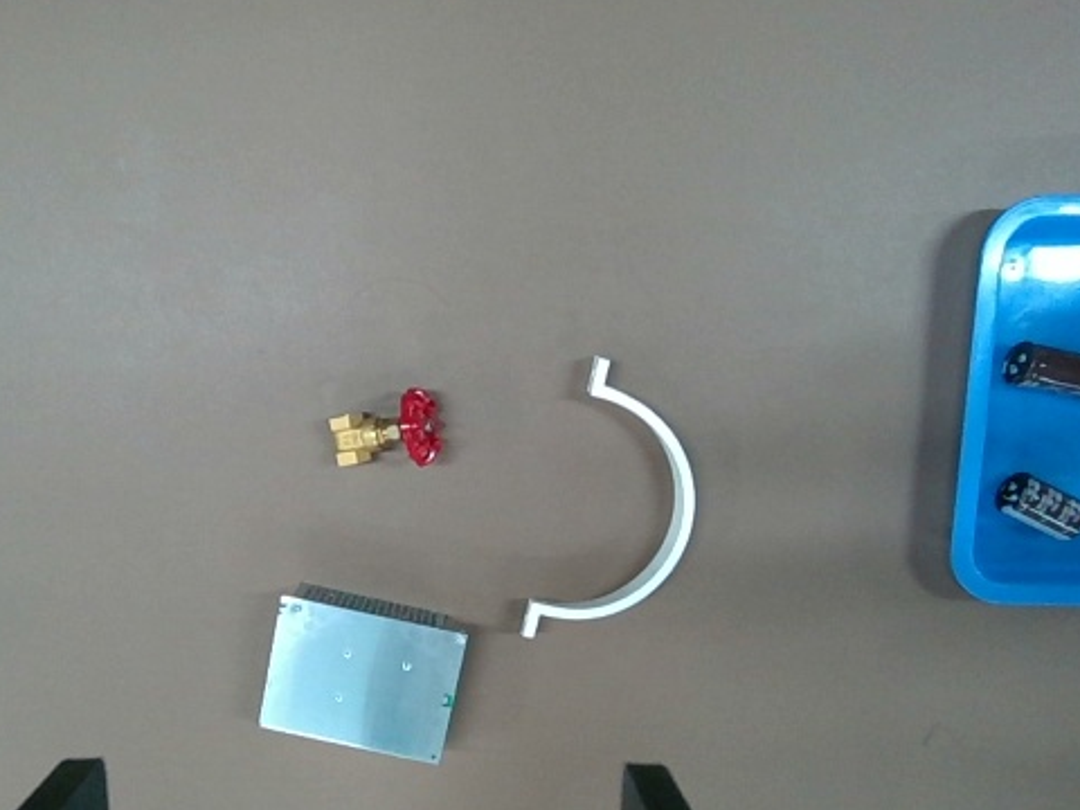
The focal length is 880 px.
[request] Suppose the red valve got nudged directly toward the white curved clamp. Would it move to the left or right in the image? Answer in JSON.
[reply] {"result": "right"}
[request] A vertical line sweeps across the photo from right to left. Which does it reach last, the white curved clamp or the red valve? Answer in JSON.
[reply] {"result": "the red valve"}
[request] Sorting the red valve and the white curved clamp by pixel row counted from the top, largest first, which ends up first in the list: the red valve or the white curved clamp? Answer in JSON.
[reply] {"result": "the white curved clamp"}
